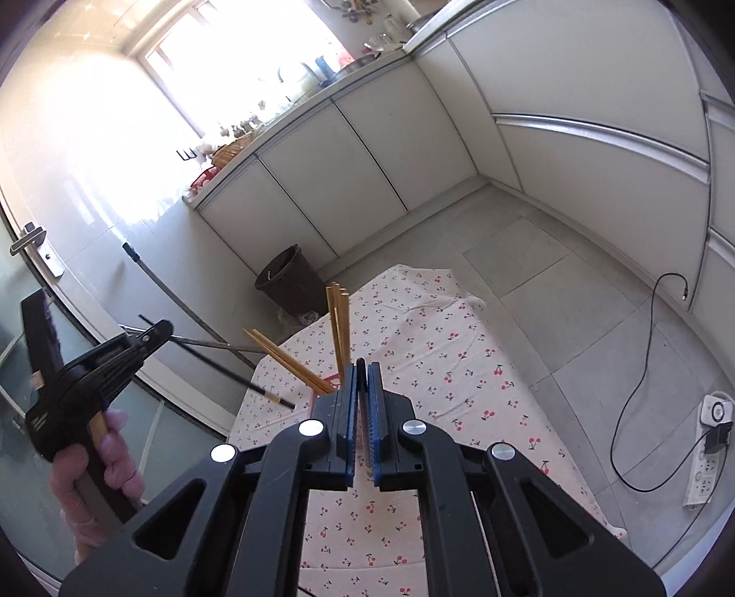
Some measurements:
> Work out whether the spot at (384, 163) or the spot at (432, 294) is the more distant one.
The spot at (384, 163).
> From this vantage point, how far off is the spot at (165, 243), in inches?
35.0 inches, roughly.
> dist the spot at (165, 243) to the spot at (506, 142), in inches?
Around 50.8 inches, point to point.
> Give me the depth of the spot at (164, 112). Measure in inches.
Estimated at 45.2 inches.
